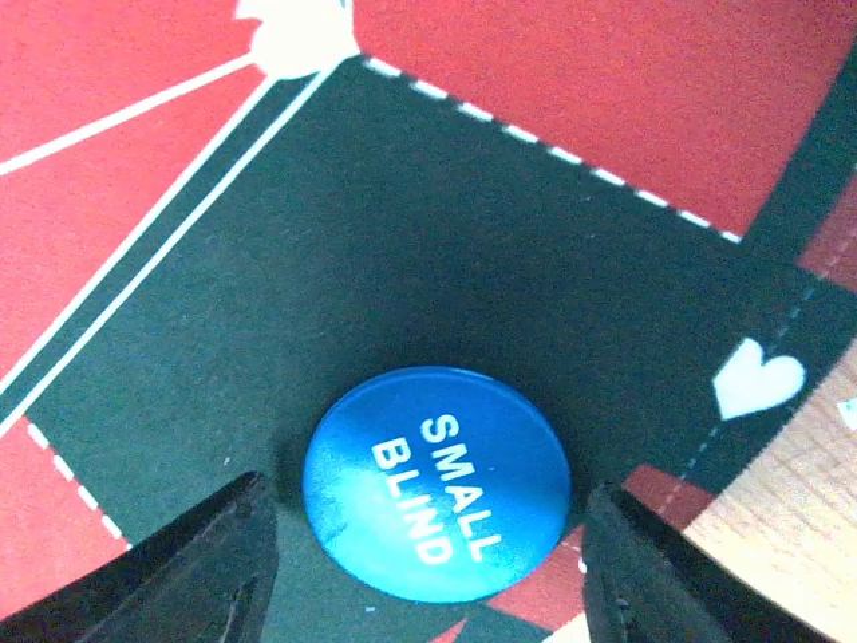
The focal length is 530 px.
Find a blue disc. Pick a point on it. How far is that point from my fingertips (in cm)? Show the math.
Where the fingertips would meet: at (436, 497), depth ≈ 9.6 cm
Blue disc: at (438, 478), depth ≈ 9.4 cm
Forward = object depth − fingertip depth = 9.4 − 9.6 = -0.2 cm
Right of the fingertips ≈ 0.0 cm
Down from the fingertips ≈ -0.4 cm
Straight-line distance = √(forward² + right² + down²) = √((-0.2)² + 0.0² + (-0.4)²) = 0.4 cm
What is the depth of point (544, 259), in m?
0.085
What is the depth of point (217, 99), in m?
0.081
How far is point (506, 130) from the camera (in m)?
0.080
